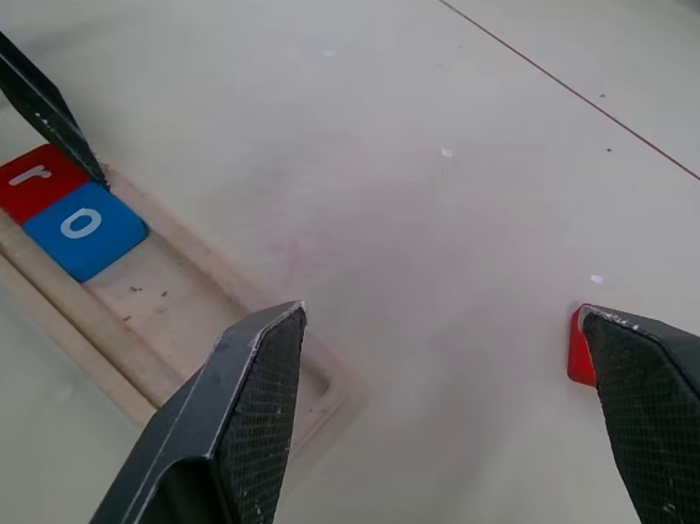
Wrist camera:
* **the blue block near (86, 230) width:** 3.2cm
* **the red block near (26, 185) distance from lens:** 18.8cm
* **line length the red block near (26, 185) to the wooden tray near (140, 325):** 8.0cm
